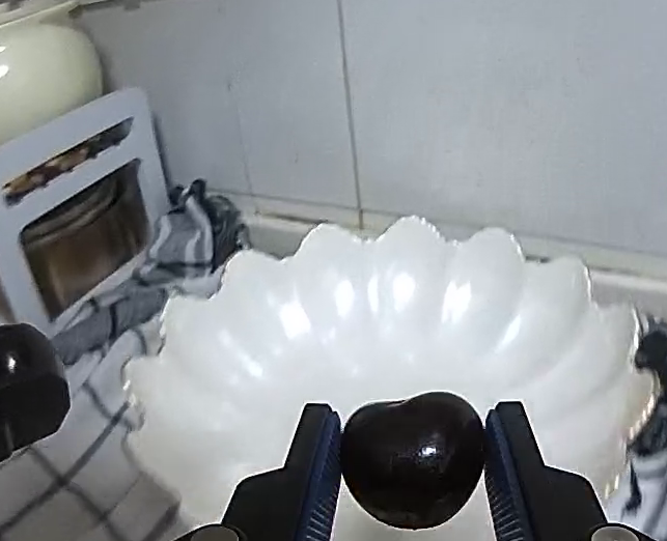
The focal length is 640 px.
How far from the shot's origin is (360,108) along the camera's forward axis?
1.492 ft

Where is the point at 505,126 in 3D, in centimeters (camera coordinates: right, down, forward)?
(11.3, -9.5, 40.5)

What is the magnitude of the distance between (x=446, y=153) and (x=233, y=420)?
23.1 centimetres

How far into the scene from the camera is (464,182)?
1.453ft

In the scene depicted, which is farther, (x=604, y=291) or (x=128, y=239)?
(x=128, y=239)

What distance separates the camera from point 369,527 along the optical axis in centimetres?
31.0

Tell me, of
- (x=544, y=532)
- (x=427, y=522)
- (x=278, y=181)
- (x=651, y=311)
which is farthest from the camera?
(x=278, y=181)

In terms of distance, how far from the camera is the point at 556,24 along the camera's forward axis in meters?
0.35

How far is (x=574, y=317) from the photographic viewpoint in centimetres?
37.3

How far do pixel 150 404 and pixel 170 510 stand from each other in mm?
63

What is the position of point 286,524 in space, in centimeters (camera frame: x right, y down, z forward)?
(-0.7, 3.5, 8.4)

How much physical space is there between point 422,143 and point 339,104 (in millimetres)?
70

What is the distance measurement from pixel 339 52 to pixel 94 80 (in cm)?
21.7

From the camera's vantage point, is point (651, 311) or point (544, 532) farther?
point (651, 311)

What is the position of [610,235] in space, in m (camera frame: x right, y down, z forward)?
(0.187, -0.023, 0.405)

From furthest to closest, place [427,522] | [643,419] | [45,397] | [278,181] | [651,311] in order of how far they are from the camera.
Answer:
[278,181], [651,311], [643,419], [45,397], [427,522]

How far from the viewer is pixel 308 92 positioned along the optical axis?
471 millimetres

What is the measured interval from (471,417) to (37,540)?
31.6 centimetres

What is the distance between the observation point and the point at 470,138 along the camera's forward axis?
0.42 m

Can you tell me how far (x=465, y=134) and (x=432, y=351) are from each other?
0.491 ft

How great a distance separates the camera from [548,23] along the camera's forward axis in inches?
13.95

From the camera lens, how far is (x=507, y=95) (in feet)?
1.29

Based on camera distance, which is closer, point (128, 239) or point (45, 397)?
point (45, 397)
